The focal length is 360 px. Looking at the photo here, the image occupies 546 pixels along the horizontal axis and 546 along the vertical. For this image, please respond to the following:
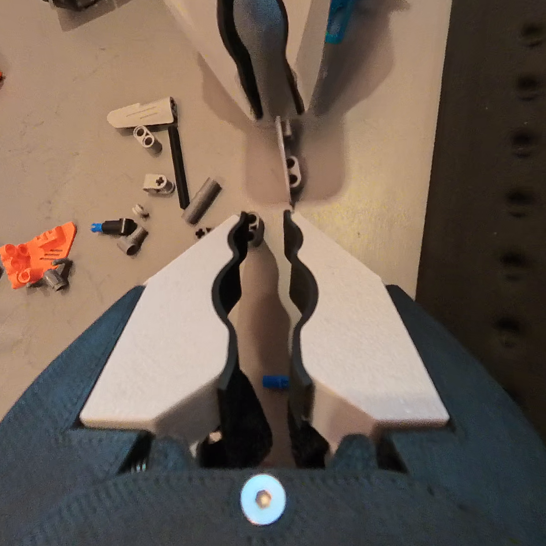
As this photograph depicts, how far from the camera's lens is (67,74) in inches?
8.33

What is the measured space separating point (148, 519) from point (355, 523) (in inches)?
1.07

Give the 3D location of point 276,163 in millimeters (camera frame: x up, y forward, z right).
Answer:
(54, 168, 2)

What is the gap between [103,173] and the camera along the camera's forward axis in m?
0.19

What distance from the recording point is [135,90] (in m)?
0.20

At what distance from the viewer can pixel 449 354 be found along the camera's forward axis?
7.7 centimetres

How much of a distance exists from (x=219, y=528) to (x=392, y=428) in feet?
0.11

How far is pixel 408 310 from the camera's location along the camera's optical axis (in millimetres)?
88

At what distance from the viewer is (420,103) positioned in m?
0.15

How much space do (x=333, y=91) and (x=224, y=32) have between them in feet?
0.20

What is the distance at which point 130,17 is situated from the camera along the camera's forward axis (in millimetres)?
206

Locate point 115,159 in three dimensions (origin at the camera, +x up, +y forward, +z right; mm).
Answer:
(64, 192, -88)

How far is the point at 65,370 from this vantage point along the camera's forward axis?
0.07 meters

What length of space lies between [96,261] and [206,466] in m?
0.11

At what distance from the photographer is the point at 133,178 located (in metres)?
0.19

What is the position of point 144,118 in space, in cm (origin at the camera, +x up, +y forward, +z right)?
(8.3, 18.4, -6.8)

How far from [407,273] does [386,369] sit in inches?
3.21
